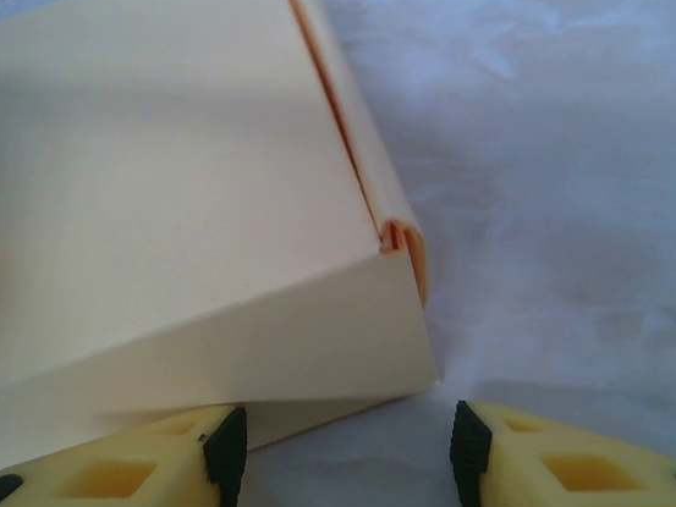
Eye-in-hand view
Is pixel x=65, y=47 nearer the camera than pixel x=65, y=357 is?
no
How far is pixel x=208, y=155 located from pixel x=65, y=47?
2 inches
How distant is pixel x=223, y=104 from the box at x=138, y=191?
1 inch
